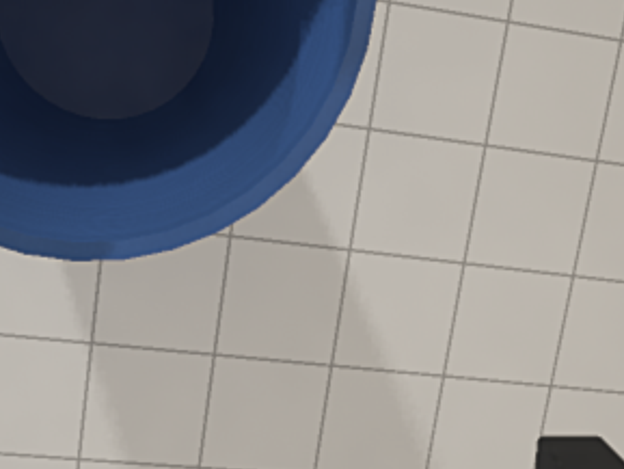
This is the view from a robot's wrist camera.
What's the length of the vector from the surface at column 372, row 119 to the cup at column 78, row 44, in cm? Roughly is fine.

8 centimeters

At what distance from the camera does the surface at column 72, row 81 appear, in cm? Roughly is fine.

24 centimeters

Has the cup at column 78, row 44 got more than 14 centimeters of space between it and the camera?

yep

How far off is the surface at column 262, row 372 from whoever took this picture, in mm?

267 millimeters

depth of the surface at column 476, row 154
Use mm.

268 millimeters

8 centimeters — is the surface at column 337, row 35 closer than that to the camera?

nope

